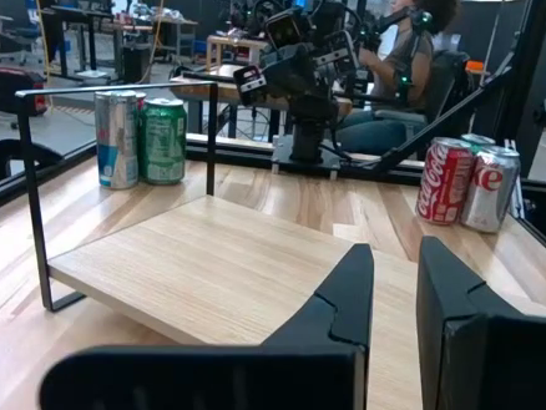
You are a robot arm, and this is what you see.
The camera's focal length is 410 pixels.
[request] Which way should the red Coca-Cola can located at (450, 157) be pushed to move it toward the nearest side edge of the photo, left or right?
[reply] right
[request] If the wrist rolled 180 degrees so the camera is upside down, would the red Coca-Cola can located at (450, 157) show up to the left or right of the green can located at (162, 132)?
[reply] left
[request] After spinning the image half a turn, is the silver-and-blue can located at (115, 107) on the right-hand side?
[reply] yes
